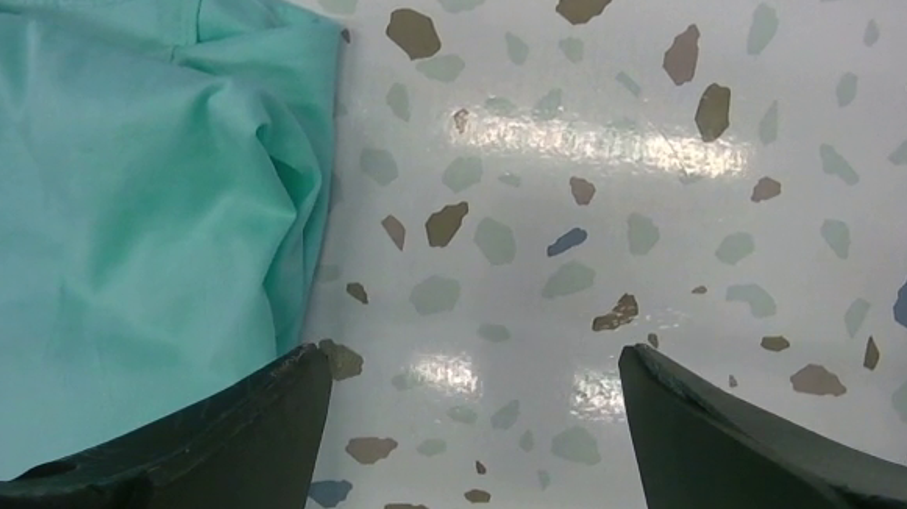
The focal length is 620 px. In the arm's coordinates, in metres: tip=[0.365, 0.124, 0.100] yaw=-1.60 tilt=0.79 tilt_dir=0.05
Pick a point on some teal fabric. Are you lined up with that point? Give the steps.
Teal fabric: at (150, 96)
Going straight down, the gripper lands at: (492, 310)
Offset right in the image: about -0.105 m
Offset up in the image: about 0.073 m
Image right, in the arm's axes = (cos(yaw), sin(yaw)) = (cos(-1.60), sin(-1.60)) = (-0.029, -1.000)
Image up, in the arm's axes = (-sin(yaw), cos(yaw)) = (1.000, -0.029)
Move = offset right * image right + offset up * image up = -0.105 * (-0.029, -1.000) + 0.073 * (1.000, -0.029) = (0.076, 0.103) m
Goal = tip + move = (0.365, 0.124) + (0.076, 0.103) = (0.441, 0.227) m
Distance to move = sqrt(0.076^2 + 0.103^2) = 0.128 m
Lined up (within 0.02 m)? 0.128 >= 0.02, so no
